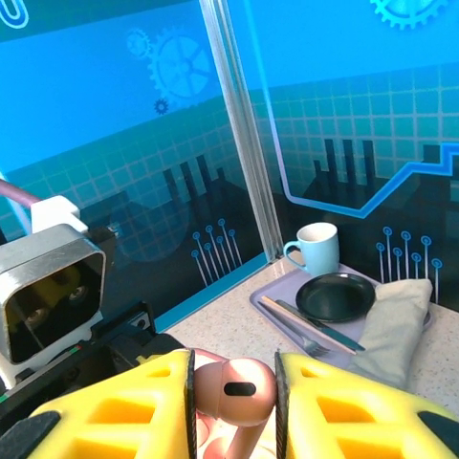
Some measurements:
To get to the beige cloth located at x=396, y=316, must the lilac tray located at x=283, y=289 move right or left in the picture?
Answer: right
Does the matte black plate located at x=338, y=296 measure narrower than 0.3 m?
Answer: Yes.
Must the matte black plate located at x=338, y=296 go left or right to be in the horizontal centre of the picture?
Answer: left
